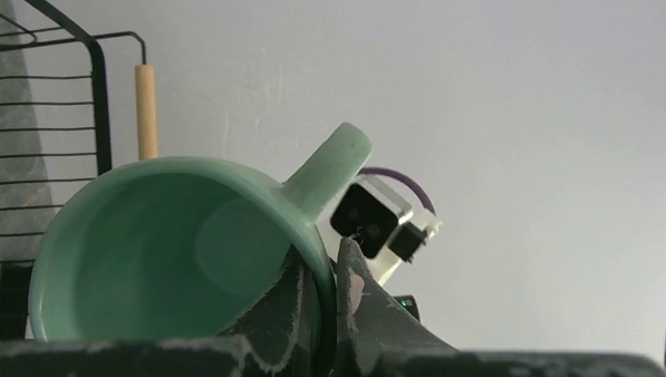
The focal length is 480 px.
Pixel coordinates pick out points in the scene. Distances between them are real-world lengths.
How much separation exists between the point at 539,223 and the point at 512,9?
31.9cm

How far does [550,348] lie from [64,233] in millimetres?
825

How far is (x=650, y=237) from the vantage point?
0.754 m

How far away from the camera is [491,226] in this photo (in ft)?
2.421

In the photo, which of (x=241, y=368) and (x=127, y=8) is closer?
(x=241, y=368)

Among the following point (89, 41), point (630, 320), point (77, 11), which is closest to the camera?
point (89, 41)

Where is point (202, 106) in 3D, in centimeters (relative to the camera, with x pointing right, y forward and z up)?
(-18.4, 67.7, 11.5)

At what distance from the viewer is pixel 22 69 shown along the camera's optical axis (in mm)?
608

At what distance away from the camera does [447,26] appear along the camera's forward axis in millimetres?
669

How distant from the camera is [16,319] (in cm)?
52.7

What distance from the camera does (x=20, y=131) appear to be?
1.950ft

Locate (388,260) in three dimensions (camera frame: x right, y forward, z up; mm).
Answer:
(37, 322, -48)

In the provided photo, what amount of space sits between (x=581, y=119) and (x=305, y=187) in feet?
2.302

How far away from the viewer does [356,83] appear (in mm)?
680

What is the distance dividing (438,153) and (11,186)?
558 millimetres

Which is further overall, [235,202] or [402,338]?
[235,202]

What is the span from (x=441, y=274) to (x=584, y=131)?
0.303 meters

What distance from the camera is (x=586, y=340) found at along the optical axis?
78.8cm

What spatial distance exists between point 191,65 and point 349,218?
0.441m

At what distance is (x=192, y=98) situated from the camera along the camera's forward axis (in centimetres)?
67.4

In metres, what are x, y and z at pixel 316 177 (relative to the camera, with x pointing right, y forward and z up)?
(-0.004, 0.124, 0.003)

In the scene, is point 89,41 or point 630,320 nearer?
point 89,41

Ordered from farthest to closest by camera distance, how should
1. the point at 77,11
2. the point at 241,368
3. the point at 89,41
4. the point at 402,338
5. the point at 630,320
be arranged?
the point at 630,320 > the point at 77,11 > the point at 89,41 > the point at 402,338 > the point at 241,368
